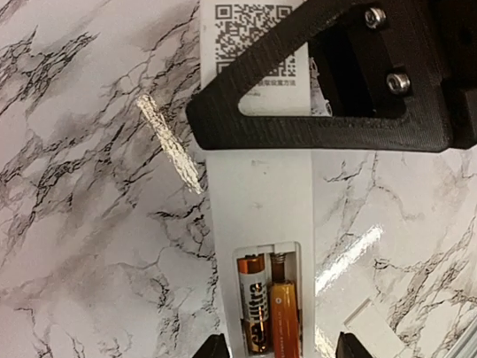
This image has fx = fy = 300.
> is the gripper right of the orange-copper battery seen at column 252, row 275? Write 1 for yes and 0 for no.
1
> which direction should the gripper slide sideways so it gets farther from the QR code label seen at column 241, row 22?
Right
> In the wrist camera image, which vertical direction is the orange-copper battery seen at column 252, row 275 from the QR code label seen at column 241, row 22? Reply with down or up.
Down
